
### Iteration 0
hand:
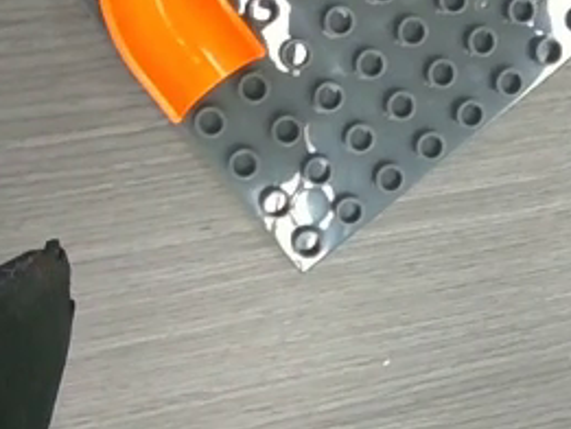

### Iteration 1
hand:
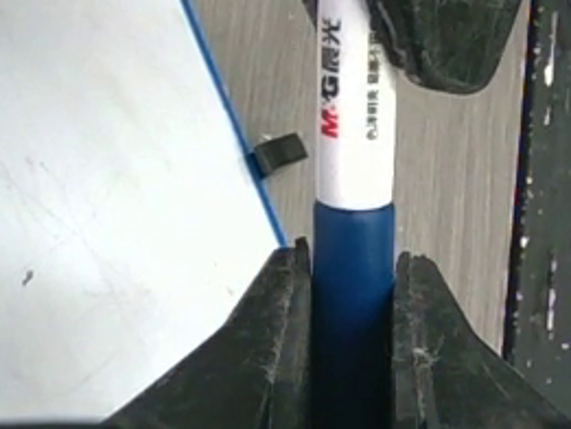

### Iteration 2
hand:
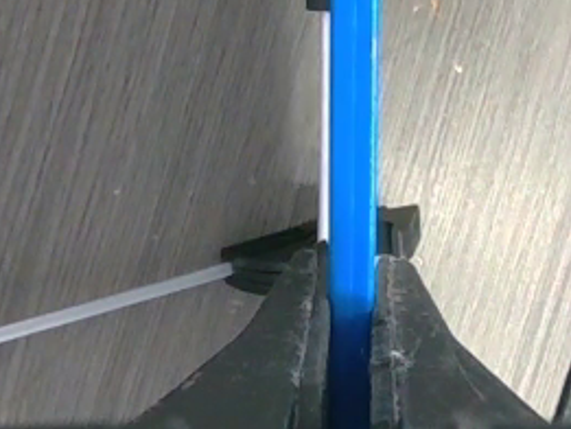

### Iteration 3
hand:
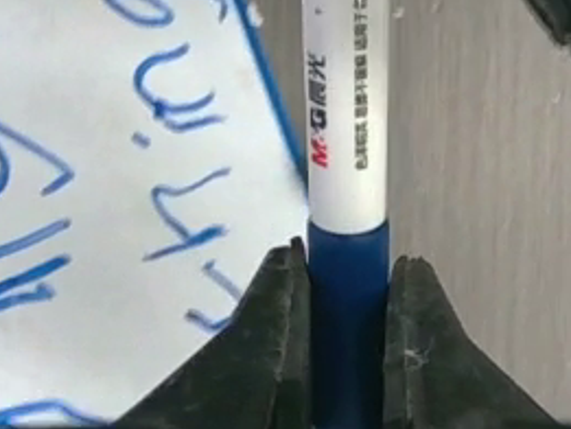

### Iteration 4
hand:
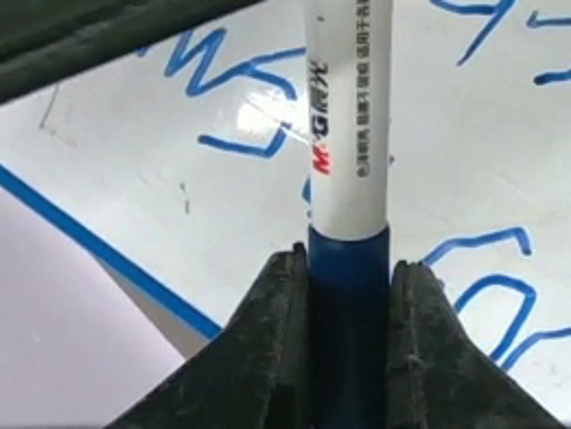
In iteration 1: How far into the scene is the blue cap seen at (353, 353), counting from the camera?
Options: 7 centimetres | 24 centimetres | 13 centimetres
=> 13 centimetres
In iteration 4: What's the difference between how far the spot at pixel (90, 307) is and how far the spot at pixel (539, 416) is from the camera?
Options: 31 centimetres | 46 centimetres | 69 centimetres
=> 69 centimetres
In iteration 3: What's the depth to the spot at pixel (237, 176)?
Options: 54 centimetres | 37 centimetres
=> 37 centimetres
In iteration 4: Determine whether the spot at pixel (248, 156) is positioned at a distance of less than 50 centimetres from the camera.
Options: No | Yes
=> Yes
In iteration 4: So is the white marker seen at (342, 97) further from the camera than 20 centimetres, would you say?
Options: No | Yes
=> No
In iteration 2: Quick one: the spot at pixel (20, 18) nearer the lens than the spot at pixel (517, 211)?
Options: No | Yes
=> Yes
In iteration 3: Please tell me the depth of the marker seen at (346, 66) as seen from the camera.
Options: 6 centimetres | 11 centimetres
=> 11 centimetres
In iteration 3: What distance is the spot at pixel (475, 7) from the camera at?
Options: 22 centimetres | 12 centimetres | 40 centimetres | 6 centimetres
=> 40 centimetres
